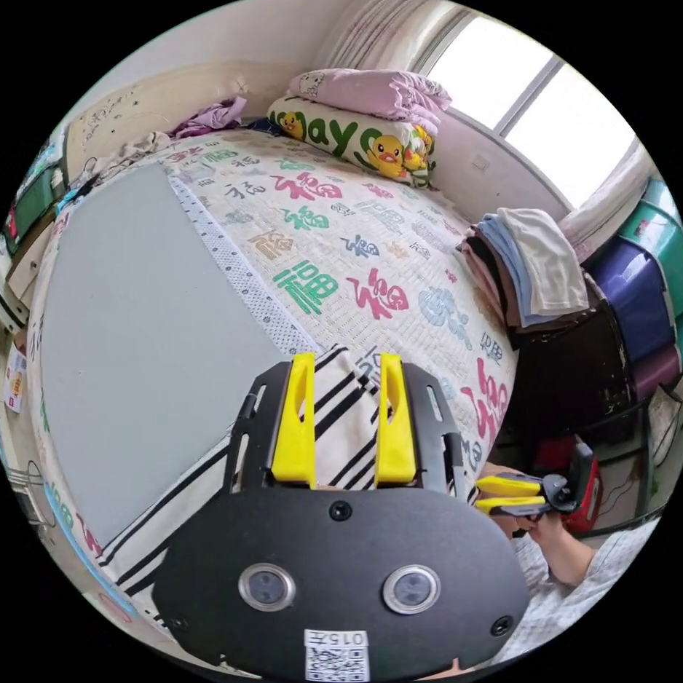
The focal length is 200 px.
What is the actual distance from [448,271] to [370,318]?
0.382 metres

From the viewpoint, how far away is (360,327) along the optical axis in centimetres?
35.6

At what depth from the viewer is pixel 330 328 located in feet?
1.101

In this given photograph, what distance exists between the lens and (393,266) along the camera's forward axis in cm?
47.2

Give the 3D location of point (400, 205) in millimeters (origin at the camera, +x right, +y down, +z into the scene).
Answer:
(233, -551, 707)

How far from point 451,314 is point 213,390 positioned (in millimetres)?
517

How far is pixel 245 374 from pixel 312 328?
125mm

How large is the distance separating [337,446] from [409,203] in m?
0.964

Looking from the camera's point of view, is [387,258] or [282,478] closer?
[282,478]

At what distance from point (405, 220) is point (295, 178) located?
41.6 centimetres

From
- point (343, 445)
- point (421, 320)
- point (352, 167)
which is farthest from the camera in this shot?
point (352, 167)

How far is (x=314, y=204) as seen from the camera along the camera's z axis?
1.675 ft

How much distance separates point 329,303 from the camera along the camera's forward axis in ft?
1.181

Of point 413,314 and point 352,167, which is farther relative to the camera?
point 352,167

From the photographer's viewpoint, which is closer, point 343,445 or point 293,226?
point 343,445

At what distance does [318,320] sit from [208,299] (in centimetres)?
18.5

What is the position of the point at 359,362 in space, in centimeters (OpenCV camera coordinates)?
(2.8, 3.3, 32.3)

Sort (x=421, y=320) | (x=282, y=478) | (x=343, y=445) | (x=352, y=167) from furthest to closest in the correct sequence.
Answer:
(x=352, y=167), (x=421, y=320), (x=343, y=445), (x=282, y=478)

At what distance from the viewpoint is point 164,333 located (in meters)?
0.237

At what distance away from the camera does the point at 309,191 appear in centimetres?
54.7

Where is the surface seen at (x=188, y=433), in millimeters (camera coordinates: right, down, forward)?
(-186, 109, 193)

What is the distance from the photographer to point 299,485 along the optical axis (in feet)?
0.194

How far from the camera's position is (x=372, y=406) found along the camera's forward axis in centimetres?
28.0
